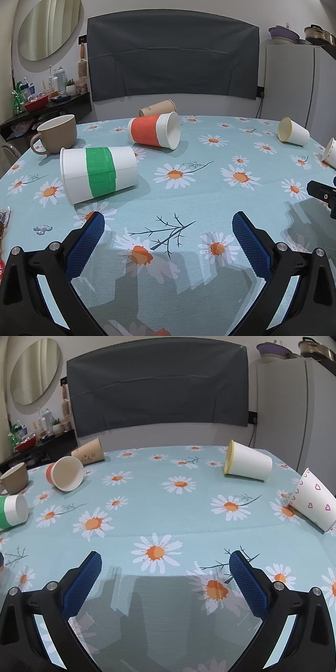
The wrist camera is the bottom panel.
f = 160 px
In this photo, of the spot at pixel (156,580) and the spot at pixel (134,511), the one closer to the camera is the spot at pixel (156,580).
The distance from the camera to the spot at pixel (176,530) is 19.4 centimeters.
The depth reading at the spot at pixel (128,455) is 43.0 centimeters.
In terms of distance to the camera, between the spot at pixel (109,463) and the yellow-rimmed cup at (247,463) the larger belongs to the spot at pixel (109,463).
